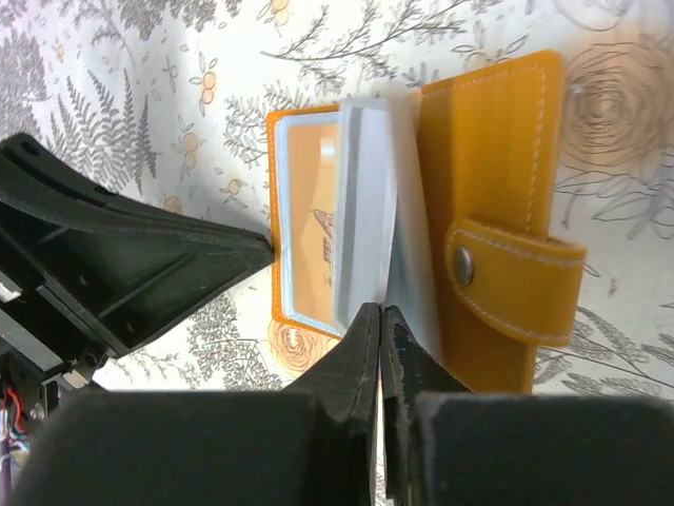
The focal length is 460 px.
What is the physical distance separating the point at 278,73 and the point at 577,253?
0.551 feet

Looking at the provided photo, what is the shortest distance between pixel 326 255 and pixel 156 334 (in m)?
0.09

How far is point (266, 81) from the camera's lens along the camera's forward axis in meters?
0.23

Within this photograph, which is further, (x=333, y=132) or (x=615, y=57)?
(x=333, y=132)

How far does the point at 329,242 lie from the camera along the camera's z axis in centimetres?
19.2

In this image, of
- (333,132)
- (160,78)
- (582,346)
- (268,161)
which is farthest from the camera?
(160,78)

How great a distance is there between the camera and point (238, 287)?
0.26 m

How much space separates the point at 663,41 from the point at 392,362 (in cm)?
12.7

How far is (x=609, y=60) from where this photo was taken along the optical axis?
0.14 metres

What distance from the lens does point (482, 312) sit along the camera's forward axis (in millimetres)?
124

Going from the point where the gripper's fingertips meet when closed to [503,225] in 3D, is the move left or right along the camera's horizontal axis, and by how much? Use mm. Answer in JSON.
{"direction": "right", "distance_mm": 31}

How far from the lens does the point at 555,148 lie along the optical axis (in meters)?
0.11

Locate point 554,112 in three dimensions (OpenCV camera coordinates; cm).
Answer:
(5.3, -3.5, 10.7)

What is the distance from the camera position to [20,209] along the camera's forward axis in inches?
7.35

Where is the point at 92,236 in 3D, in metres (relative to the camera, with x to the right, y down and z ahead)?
(-0.105, -0.007, 0.208)

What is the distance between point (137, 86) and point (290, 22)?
12.7 centimetres

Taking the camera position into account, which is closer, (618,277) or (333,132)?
(618,277)

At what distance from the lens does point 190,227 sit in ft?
0.72

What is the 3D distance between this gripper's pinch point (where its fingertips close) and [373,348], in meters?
0.05

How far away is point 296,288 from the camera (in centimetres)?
21.6

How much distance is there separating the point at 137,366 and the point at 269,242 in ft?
0.55

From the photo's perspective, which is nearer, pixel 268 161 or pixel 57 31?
pixel 268 161

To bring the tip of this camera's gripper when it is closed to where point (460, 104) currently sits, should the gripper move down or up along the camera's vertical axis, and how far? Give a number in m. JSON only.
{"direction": "up", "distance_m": 0.063}

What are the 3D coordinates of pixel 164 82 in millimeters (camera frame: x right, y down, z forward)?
(-99, -98, 275)

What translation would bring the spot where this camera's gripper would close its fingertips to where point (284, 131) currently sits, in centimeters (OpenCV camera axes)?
(-3.7, -7.4, 5.7)

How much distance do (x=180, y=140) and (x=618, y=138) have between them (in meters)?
0.23

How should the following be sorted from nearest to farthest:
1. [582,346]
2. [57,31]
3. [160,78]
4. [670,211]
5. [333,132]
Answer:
[670,211] → [582,346] → [333,132] → [160,78] → [57,31]
